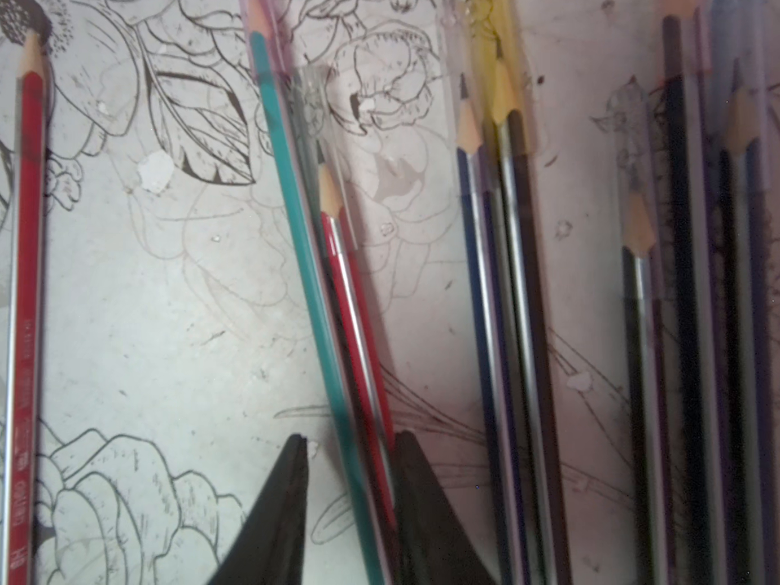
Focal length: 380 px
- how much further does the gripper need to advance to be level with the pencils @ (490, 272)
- 0.021 m
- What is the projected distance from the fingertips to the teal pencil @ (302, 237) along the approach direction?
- 0.030 m
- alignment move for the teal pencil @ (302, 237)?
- 0.013 m to the left / 0.043 m up
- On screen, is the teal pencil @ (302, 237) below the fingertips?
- no
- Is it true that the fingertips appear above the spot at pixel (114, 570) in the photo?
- yes
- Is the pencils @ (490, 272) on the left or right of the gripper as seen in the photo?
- right
